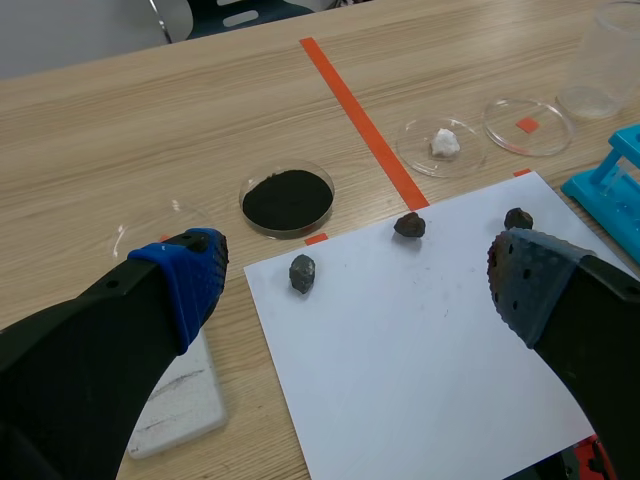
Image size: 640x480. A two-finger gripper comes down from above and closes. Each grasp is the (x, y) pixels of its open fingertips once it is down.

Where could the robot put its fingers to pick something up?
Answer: [[280, 268], [325, 286]]

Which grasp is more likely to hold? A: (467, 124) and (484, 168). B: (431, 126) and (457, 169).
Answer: B

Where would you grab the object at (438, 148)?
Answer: [[420, 141], [469, 152]]

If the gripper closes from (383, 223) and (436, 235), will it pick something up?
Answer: Yes

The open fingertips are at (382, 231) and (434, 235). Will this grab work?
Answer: Yes

